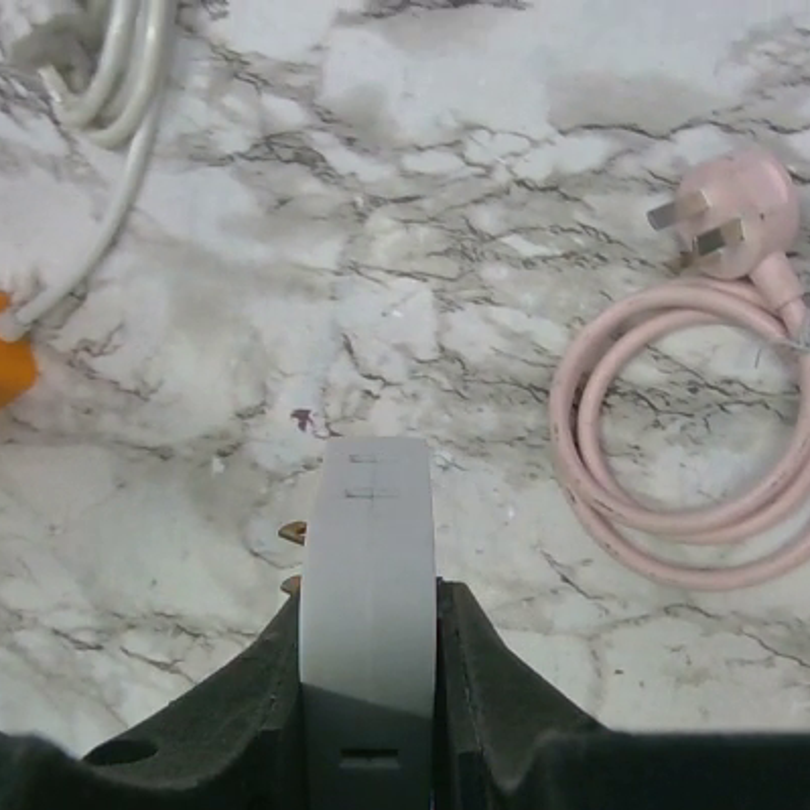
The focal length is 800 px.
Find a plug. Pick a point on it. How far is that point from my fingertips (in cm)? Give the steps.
Where the fingertips would meet: at (395, 597), depth ~ 14.9 cm
Plug: at (746, 208), depth ~ 24.3 cm
Ahead = object depth - fingertip depth = 24.3 - 14.9 = 9.4 cm
Right of the fingertips ~ 10.4 cm
Down from the fingertips ~ -10.7 cm
Total distance = sqrt(ahead**2 + right**2 + down**2) = sqrt(9.4**2 + 10.4**2 + (-10.7)**2) = 17.6 cm
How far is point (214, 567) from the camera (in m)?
0.345
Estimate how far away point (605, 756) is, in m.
0.034
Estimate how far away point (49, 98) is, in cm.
34.9
